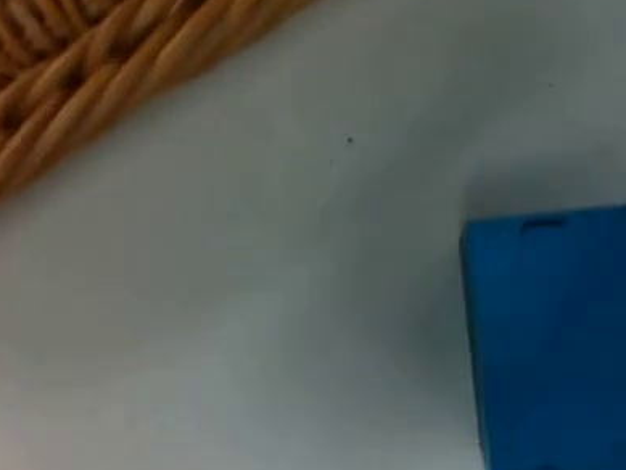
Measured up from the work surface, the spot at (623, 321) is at forty-nine millimetres.
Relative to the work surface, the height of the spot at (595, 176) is zero millimetres.
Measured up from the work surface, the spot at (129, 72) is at sixty-five millimetres.
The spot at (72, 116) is sixty-four millimetres above the work surface.
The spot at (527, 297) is forty-nine millimetres above the work surface.
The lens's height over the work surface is two hundred nineteen millimetres.
